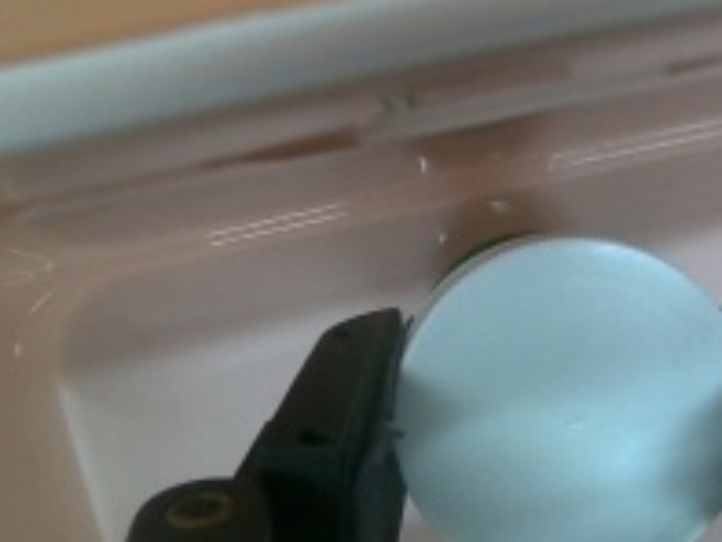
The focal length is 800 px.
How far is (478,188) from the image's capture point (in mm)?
150

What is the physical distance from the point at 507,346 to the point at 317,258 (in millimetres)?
75

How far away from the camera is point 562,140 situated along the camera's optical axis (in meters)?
0.148

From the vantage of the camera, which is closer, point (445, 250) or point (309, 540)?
point (309, 540)

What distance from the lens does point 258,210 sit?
0.502 ft

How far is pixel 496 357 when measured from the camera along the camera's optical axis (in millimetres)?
83

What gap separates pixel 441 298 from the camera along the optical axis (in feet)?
0.277

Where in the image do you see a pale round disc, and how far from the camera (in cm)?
[569, 415], 8.2 cm

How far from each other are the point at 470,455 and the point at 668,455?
0.071ft

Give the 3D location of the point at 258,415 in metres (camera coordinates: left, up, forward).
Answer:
(0.019, -0.028, 0.158)

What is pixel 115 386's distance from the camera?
159 millimetres

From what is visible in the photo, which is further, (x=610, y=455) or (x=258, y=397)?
(x=258, y=397)

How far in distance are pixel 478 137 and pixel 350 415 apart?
8.5 cm

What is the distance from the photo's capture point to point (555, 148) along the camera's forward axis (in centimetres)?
14.9

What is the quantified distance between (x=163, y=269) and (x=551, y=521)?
9.6 centimetres

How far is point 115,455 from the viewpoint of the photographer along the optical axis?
0.160m

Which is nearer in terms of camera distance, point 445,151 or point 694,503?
point 694,503

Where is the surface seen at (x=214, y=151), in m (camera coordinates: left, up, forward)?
(0.026, 0.021, 0.152)
